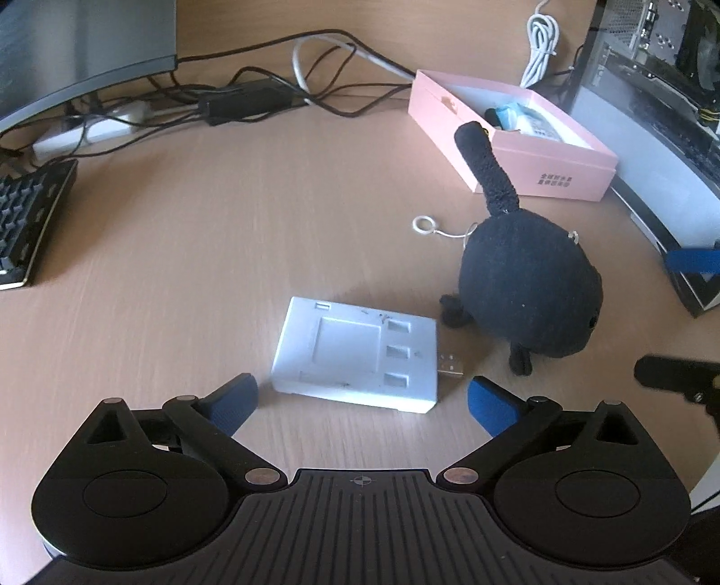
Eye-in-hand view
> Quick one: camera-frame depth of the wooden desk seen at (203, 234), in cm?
Depth: 21.9 centimetres.
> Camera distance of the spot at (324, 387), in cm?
The camera is 14.8 centimetres from the spot at (324, 387).
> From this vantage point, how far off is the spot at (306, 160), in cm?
Estimated at 29.4 centimetres.
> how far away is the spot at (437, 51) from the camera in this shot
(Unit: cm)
Approximately 38.4 centimetres.
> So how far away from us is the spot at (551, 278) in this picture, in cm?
About 14.6 centimetres from the camera.
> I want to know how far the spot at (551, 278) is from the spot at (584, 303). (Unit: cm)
Close to 2.3 centimetres.
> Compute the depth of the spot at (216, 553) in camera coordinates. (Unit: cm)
About 3.8 centimetres from the camera.
